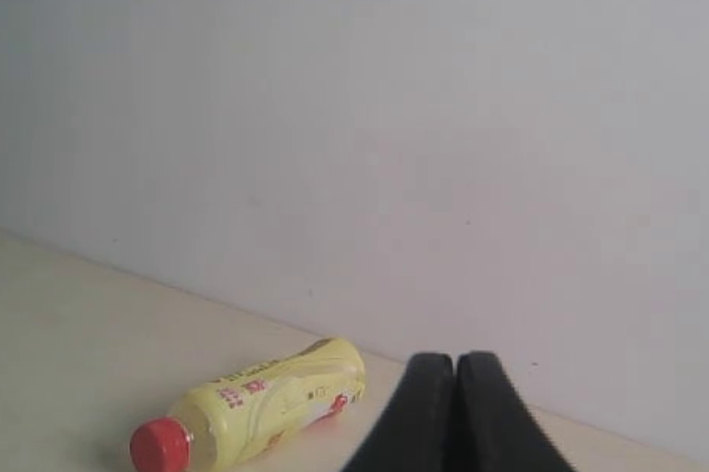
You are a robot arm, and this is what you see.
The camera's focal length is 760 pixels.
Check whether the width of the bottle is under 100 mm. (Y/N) Y
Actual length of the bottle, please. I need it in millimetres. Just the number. 199
